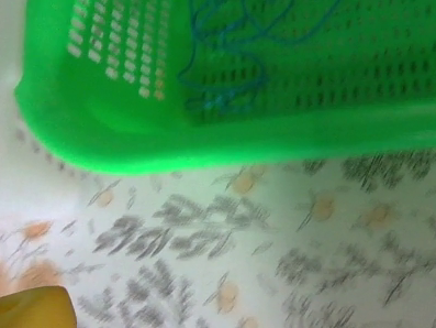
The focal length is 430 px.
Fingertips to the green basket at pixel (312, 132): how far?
6.2 centimetres
